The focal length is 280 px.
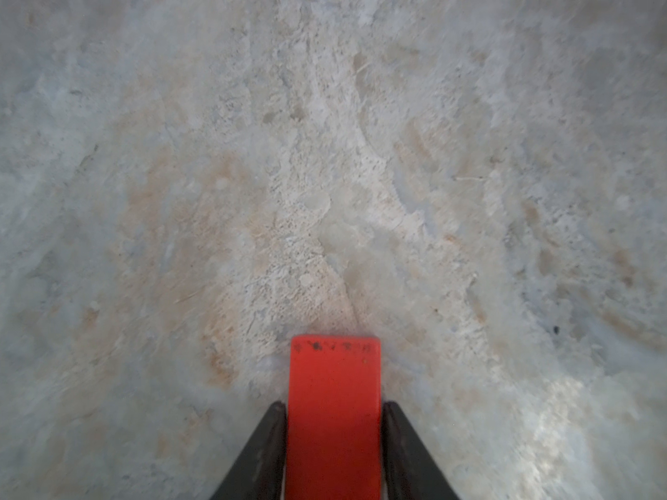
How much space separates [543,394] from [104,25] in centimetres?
25.0

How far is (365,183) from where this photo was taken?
0.378ft

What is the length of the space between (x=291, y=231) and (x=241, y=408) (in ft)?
0.217

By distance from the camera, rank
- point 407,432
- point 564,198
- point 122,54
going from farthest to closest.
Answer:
1. point 122,54
2. point 564,198
3. point 407,432

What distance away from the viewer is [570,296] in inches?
3.90

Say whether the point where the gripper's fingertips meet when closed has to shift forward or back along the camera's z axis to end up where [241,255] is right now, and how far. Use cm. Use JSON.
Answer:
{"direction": "forward", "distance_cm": 2.2}

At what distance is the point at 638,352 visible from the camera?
0.093 m

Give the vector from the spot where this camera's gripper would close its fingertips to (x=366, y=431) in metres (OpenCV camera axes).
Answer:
(0.009, 0.001, -0.009)

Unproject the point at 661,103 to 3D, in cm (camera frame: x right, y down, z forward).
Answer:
(12.5, -5.2, 10.7)

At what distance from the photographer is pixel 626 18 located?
11.5 cm

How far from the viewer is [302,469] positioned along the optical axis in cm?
8.4

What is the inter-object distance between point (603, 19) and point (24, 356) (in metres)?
0.276

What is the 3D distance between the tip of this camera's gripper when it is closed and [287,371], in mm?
23

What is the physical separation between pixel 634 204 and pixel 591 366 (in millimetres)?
58

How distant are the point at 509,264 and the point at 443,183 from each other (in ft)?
0.123

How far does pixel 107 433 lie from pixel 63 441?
2.0 cm

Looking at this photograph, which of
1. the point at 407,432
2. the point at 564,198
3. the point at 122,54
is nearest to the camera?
the point at 407,432

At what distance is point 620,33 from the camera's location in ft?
0.373

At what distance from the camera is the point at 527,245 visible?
10.4 cm

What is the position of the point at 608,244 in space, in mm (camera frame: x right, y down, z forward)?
(99, -2, 100)

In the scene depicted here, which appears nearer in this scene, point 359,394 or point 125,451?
point 359,394

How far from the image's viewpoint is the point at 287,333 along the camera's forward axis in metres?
0.108

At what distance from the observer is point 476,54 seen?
0.120 m

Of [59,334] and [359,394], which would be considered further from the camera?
[59,334]

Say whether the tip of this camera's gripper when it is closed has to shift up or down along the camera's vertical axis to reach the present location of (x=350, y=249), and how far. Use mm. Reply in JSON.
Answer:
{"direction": "up", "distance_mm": 52}

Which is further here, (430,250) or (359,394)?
(430,250)

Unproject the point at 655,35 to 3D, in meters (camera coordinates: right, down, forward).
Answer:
(0.128, -0.080, 0.112)
